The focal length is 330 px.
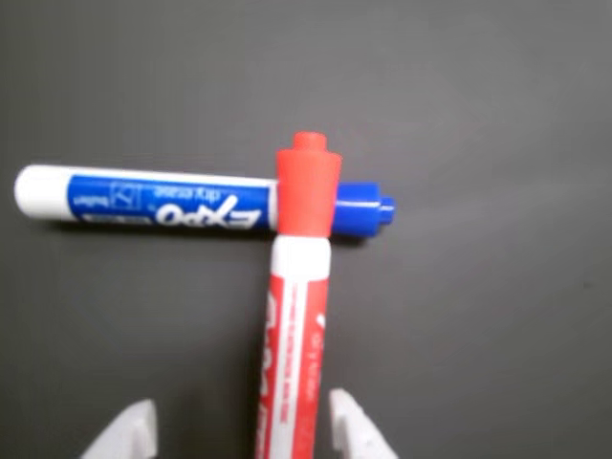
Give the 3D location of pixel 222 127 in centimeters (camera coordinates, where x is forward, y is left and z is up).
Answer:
(11.9, 2.9, 3.8)

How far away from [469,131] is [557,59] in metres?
0.041

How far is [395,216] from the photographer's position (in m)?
0.116

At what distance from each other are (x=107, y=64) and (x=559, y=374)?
0.641 feet

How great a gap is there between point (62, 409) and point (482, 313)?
15.4 centimetres

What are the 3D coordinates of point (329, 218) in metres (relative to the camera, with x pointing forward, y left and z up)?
(0.091, -0.007, 0.004)

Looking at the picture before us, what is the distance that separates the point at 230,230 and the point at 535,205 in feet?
0.349

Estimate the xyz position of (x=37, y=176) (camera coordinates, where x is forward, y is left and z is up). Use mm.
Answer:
(104, 84, 18)

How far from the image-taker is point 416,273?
0.116m

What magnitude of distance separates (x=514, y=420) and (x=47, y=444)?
0.552 ft

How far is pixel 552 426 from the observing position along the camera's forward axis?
0.113 metres

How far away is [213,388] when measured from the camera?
117 mm

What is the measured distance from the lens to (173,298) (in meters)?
0.118

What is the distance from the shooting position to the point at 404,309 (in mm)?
116

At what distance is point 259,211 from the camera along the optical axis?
101 millimetres

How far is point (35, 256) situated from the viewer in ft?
0.398

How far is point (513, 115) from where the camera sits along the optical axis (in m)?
0.116

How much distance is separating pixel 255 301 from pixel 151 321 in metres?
0.038
